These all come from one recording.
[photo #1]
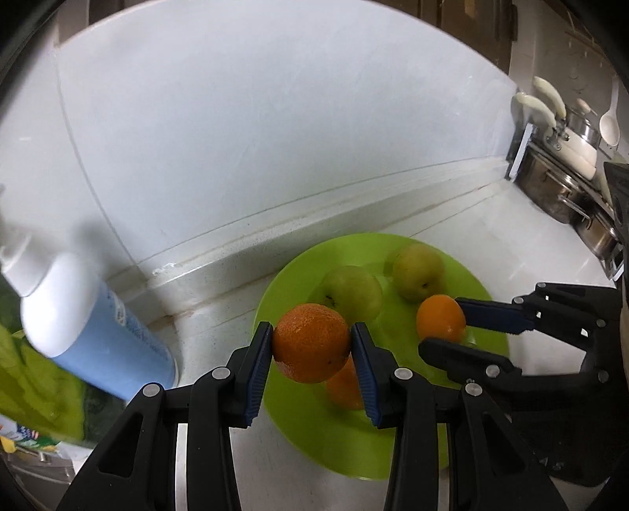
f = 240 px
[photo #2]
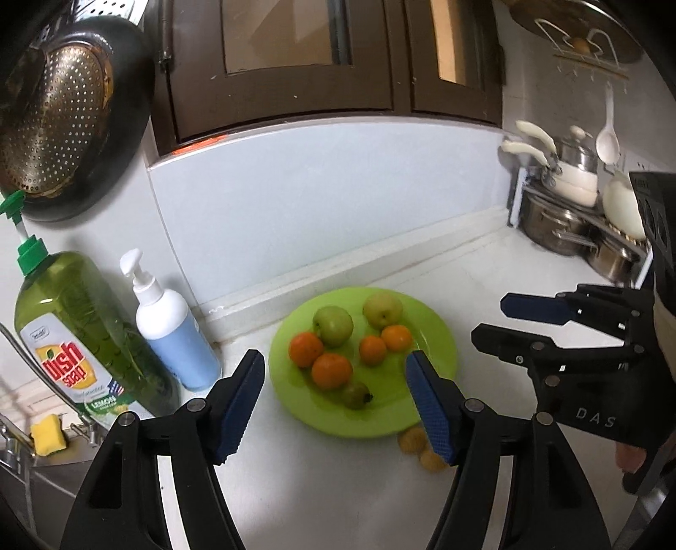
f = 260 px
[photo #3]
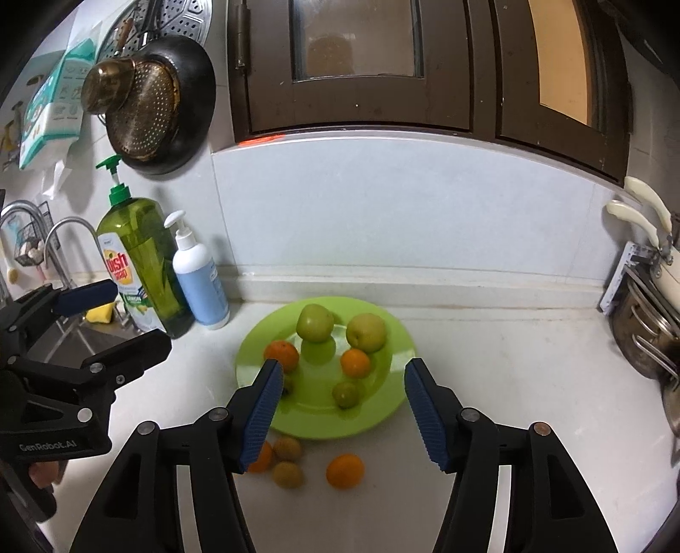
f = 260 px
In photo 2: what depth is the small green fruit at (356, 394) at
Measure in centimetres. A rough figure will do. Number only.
24
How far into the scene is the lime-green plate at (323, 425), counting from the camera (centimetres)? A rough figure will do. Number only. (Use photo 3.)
24
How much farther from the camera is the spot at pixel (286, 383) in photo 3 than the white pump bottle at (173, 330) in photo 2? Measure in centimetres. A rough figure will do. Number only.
6
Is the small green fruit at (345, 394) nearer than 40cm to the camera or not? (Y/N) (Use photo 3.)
Y
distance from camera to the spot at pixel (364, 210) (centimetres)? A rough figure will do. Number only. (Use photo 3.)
34
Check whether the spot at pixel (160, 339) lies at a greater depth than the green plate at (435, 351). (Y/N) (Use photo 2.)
N
